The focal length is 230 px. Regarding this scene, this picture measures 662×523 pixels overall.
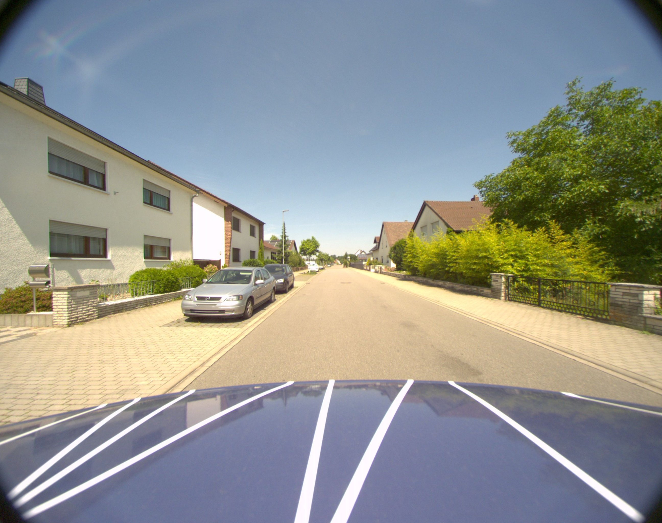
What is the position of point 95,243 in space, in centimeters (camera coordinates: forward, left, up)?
(967, 986, 84)

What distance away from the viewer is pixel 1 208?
667 cm

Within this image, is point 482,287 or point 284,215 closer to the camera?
point 482,287

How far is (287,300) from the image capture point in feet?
34.7

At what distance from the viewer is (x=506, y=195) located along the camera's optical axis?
606 inches

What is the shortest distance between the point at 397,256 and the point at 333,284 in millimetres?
17356

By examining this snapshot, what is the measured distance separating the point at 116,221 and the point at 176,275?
133 inches

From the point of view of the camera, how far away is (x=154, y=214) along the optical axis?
12237 mm

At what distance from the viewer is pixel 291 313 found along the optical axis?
25.9 feet

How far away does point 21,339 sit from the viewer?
5.13 meters

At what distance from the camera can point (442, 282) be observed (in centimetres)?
1388

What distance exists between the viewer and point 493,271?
9.41 meters

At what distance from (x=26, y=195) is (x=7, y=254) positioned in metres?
1.89

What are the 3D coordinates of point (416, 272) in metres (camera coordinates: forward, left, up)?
(17.99, -6.53, -0.61)

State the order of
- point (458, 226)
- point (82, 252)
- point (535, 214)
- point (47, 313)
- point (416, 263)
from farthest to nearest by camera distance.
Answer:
point (458, 226) > point (416, 263) > point (535, 214) > point (82, 252) > point (47, 313)

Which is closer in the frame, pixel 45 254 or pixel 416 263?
pixel 45 254

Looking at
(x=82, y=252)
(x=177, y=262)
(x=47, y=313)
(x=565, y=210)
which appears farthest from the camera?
(x=177, y=262)

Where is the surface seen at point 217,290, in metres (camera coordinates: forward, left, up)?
(6.54, 3.23, -0.73)

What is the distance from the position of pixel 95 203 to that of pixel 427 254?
17.0 metres

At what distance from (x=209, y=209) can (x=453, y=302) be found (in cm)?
1956

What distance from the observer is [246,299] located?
21.1ft

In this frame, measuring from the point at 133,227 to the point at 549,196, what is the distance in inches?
827

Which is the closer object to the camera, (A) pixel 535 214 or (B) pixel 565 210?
(B) pixel 565 210
